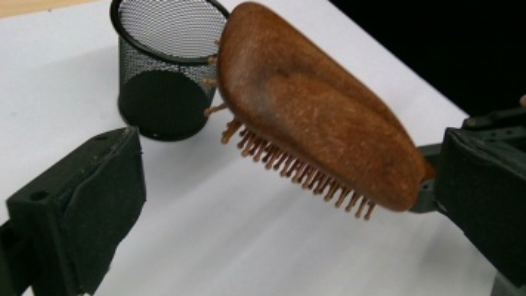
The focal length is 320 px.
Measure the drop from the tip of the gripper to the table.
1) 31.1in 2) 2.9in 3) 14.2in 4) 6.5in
4
